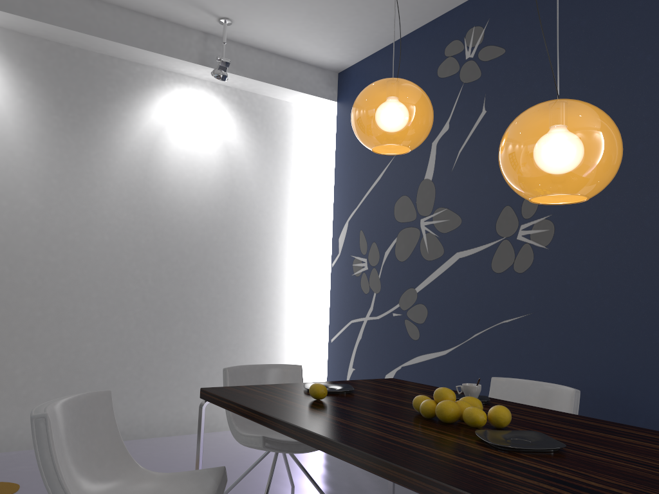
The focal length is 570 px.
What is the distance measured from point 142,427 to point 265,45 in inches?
138

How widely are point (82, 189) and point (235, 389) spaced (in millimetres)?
2830

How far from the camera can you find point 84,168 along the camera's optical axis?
183 inches

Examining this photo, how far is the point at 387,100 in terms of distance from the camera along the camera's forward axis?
2321 mm

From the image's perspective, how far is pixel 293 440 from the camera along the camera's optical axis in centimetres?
292

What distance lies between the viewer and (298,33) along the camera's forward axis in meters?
4.93

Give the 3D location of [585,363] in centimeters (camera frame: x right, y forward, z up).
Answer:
(147, 326, -66)

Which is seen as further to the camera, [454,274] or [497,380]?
[454,274]

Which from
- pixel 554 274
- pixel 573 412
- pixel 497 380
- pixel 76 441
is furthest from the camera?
pixel 554 274

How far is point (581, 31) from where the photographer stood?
3472 millimetres

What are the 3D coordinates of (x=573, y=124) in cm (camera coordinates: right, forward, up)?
(69, 161, 35)

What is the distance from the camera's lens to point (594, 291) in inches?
128

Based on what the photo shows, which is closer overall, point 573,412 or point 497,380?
point 573,412

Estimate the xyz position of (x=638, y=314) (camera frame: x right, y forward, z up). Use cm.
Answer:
(164, 304, -36)

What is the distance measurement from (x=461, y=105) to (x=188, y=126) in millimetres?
2438

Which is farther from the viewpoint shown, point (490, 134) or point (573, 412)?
point (490, 134)

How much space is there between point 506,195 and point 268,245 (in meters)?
2.48

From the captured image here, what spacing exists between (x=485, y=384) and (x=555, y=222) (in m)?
1.18

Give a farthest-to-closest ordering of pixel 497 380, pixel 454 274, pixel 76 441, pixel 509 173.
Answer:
pixel 454 274, pixel 497 380, pixel 76 441, pixel 509 173

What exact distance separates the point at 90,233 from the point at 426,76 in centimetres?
301

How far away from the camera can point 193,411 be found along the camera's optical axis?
5023mm

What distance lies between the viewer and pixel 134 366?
477 centimetres

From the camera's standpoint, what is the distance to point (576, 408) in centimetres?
286
